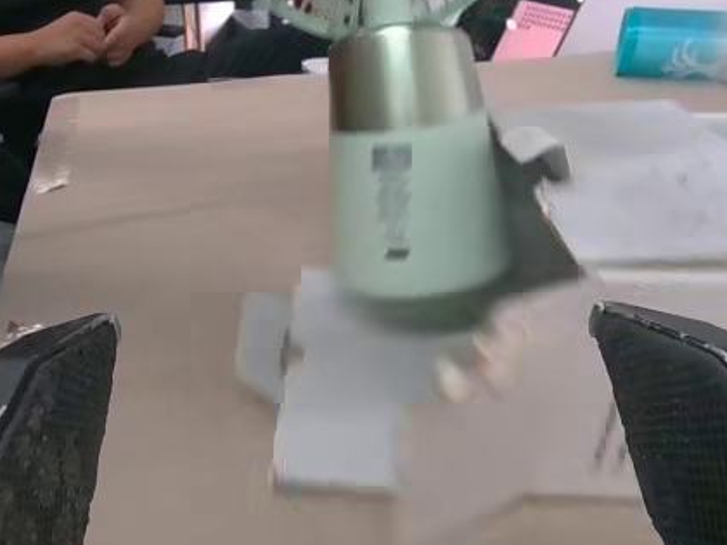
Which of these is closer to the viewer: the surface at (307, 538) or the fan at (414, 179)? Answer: the surface at (307, 538)
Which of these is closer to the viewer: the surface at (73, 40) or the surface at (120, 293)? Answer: the surface at (120, 293)
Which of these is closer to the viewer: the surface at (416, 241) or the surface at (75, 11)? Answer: the surface at (416, 241)
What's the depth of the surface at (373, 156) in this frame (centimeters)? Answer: about 26.4 cm
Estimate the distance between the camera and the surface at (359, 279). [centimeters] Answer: about 28.0 cm
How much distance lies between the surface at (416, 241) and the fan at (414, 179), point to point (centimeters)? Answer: about 2.4 cm
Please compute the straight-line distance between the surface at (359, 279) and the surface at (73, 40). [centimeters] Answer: about 92.7 cm
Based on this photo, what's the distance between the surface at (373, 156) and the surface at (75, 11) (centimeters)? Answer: about 96.3 cm
